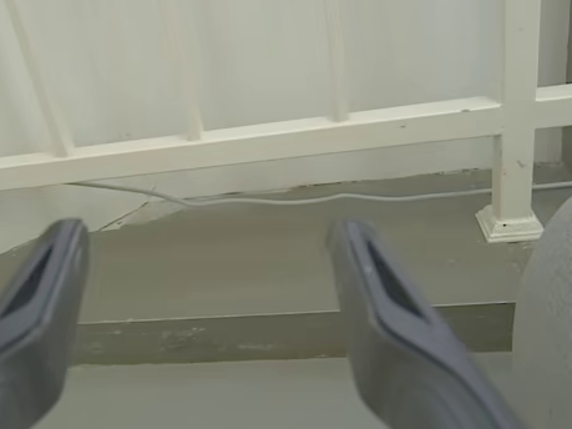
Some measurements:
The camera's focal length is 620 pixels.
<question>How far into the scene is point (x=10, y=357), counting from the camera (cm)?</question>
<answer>7.4 cm</answer>
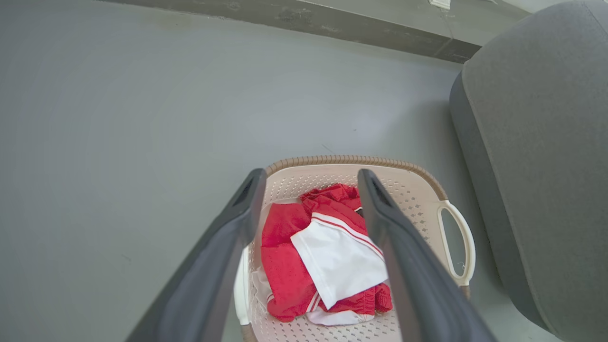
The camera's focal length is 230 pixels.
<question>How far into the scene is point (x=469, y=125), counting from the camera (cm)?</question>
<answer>45.3 cm</answer>
